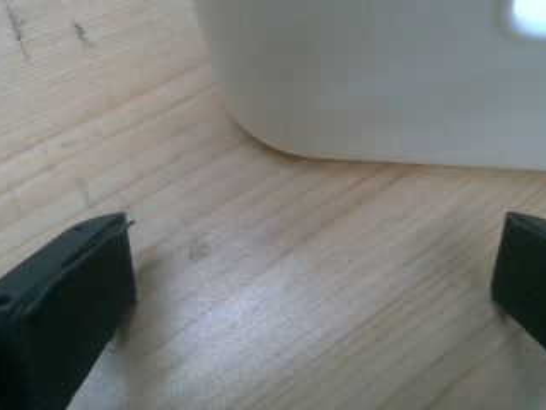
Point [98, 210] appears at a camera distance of 11 cm.
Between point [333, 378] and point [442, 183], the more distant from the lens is point [442, 183].
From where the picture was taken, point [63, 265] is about 6 cm away.
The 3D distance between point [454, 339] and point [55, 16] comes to 18 cm.
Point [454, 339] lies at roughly 9 cm from the camera.
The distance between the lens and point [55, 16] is 15 cm.
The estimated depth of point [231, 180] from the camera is 11 cm.
